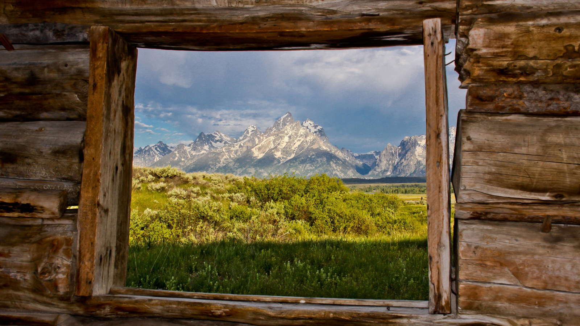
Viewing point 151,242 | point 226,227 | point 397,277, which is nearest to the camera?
point 397,277

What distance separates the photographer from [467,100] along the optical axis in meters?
2.17

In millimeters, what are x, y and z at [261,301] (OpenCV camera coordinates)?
(-230, 1123, 2473)

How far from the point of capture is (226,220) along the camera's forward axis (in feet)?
26.2

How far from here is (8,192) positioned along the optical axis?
244 cm

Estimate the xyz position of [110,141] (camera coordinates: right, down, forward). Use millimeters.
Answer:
(-1517, -179, 2578)

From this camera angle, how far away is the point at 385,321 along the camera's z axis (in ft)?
7.12

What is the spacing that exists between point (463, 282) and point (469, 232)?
1.14 ft

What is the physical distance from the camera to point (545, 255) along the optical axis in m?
2.03

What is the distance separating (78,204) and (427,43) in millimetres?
2995

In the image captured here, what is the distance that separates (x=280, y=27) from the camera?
8.04 ft

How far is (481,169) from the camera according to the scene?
2.09 metres

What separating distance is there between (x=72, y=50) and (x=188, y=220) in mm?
5588

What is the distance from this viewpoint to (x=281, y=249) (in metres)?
4.79

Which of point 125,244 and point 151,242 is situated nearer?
point 125,244

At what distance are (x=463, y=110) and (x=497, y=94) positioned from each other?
0.24 meters

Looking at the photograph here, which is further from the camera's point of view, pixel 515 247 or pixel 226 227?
pixel 226 227

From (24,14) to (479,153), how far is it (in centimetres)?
384

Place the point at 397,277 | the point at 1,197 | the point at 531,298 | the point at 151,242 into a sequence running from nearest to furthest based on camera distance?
the point at 531,298 < the point at 1,197 < the point at 397,277 < the point at 151,242

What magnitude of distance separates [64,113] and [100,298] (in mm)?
1588

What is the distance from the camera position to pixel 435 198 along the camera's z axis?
7.02 ft

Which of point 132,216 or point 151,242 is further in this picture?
point 132,216

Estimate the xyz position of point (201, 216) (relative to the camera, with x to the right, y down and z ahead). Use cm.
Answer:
(-229, 139, 789)
